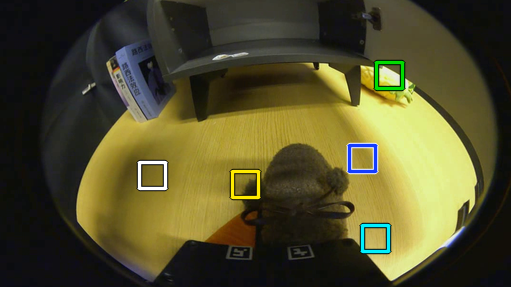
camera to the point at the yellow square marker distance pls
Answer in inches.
7.7
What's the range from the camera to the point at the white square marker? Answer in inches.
8.9
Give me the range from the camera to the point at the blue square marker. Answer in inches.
7.5
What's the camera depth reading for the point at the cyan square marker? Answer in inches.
4.2
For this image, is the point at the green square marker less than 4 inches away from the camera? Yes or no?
No
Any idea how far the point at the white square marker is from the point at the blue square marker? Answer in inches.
13.4
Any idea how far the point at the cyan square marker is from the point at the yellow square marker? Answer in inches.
7.3
